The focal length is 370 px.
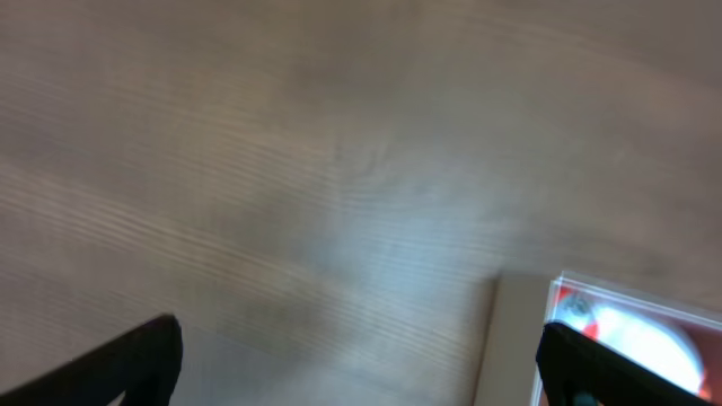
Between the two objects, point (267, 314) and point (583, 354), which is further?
point (267, 314)

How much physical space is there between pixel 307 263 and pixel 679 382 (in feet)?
1.110

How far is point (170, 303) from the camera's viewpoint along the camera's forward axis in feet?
1.089

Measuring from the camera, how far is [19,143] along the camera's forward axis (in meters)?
0.342

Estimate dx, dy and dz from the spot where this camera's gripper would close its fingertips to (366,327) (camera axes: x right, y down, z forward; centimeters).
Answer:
(0.4, 8.4, 25.4)

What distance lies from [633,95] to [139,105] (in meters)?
0.553

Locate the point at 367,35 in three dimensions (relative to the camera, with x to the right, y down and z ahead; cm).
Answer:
(0.5, -18.8, 40.7)

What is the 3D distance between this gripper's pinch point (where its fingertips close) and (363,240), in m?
0.269

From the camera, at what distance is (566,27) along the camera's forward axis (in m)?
0.441

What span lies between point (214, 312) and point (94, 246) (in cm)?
12.7

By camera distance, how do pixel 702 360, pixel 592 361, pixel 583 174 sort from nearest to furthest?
pixel 592 361, pixel 702 360, pixel 583 174

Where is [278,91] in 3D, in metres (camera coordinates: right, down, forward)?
(-0.089, -0.117, 0.382)

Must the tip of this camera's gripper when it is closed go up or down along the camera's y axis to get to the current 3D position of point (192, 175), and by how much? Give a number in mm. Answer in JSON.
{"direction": "up", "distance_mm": 62}

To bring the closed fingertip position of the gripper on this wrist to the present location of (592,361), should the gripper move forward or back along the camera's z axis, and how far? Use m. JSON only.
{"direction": "back", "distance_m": 0.022}

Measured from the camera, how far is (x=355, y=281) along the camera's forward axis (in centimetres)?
35.6

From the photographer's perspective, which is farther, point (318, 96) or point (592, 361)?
point (318, 96)

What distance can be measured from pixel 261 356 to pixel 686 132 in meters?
0.540

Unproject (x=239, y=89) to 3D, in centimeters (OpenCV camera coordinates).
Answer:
(-12.7, -11.8, 37.8)

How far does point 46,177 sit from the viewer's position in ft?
1.112

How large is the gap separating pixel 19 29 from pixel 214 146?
225 millimetres

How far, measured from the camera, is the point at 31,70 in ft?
1.166

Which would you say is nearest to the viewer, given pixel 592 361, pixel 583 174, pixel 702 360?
pixel 592 361

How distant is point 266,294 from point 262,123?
17.1 centimetres

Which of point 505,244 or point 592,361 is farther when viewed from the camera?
point 505,244

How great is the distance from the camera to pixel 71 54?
36.3cm

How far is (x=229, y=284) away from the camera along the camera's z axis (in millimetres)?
341

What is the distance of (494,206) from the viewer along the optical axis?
0.387m
